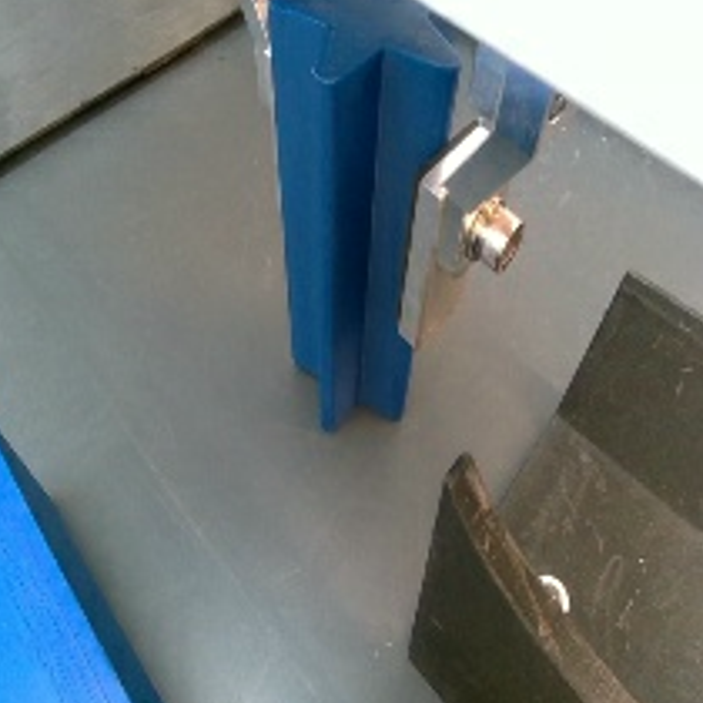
What's the depth to the spot at pixel column 543, row 105? Answer: The spot at pixel column 543, row 105 sits about 10.1cm away.
Can you measure the spot at pixel column 540, row 266 to the spot at pixel column 517, row 570? Answer: Just about 14.7cm.
Based on this photo, what's the distance between the spot at pixel column 172, row 38 and the spot at pixel column 35, row 148? Answer: 8.7cm
How far does the spot at pixel column 540, row 266 lie from the point of view of this shot? Answer: I'd estimate 21.7cm.
What's the range from the camera to the spot at pixel column 35, row 148? Answer: 26.0cm.
If you measured from the camera, would the spot at pixel column 256, row 550 or the spot at pixel column 507, row 282 be closer? Answer: That would be the spot at pixel column 256, row 550.
Depth-wise, which is further back, the spot at pixel column 517, row 570 or the spot at pixel column 172, row 38? Answer: Probably the spot at pixel column 172, row 38.
